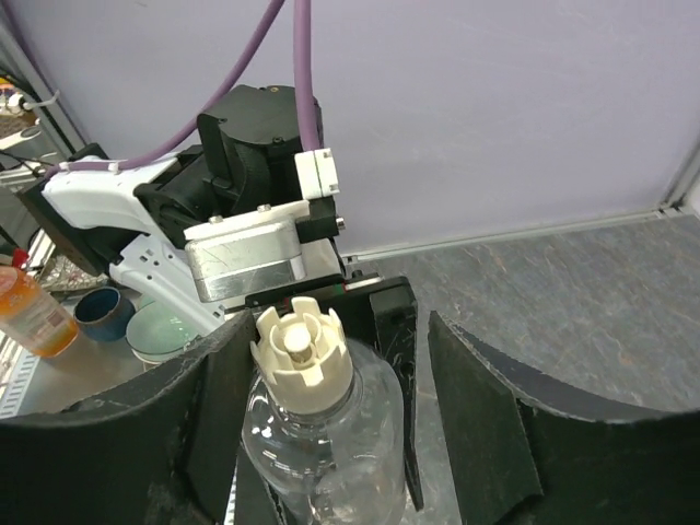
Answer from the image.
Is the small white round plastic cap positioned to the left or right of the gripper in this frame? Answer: Left.
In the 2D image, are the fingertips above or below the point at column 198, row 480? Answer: Above.
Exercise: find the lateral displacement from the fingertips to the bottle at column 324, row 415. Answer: Left: 7 mm.
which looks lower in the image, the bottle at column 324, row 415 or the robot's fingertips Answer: The bottle at column 324, row 415.
